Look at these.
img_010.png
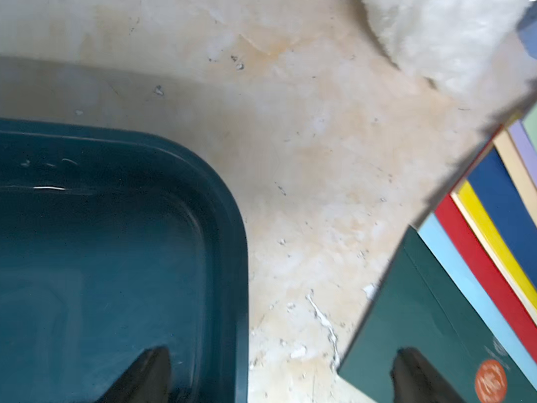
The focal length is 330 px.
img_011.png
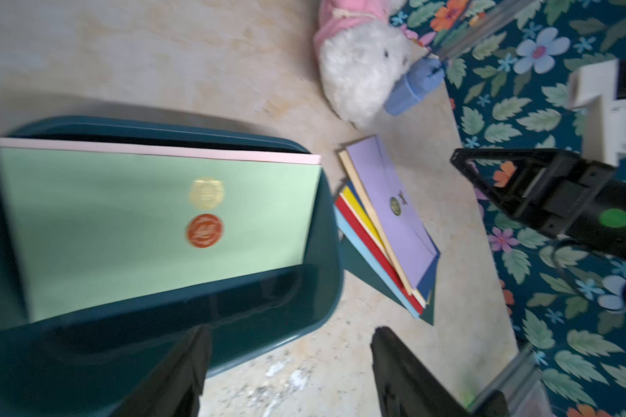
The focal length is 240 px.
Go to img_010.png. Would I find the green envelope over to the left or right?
Right

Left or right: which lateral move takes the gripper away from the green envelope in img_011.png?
Right

